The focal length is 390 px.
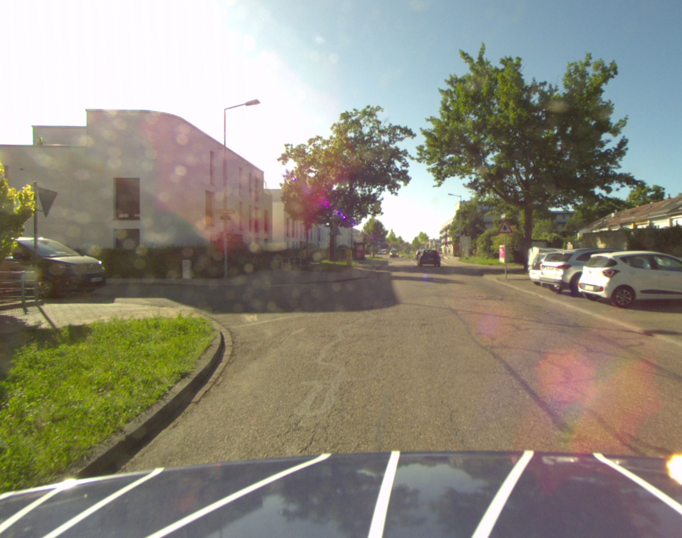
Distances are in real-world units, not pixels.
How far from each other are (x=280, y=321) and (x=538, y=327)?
6048 millimetres

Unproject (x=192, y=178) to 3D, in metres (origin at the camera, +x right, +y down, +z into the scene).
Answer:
(-8.84, -5.59, 25.68)

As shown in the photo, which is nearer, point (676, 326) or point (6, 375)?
point (6, 375)

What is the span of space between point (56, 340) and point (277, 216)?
4174 centimetres

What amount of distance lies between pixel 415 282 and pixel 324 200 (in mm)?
9860

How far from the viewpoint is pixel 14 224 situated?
10.3 meters

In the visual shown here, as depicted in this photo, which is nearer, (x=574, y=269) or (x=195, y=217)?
(x=574, y=269)

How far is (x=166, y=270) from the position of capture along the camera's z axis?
66.8 ft

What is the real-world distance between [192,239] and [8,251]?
15241 mm

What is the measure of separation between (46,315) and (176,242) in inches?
580

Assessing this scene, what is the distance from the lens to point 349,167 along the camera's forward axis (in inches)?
1591

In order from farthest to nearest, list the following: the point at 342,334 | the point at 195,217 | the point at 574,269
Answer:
the point at 195,217 → the point at 574,269 → the point at 342,334

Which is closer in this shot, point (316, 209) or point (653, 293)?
point (653, 293)

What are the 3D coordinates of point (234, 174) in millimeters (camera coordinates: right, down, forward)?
(-8058, -7528, 32402)

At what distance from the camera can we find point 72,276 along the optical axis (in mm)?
12909

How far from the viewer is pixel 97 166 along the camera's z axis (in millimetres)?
23669

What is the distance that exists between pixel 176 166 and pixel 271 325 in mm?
18364

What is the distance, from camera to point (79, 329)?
8.47 meters

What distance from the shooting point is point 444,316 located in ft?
33.4

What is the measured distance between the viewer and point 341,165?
40.0 m

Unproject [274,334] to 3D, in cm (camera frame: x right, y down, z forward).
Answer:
(-123, 128, 806)

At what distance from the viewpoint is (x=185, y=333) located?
7757mm

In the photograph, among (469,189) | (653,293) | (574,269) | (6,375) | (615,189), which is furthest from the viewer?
(469,189)
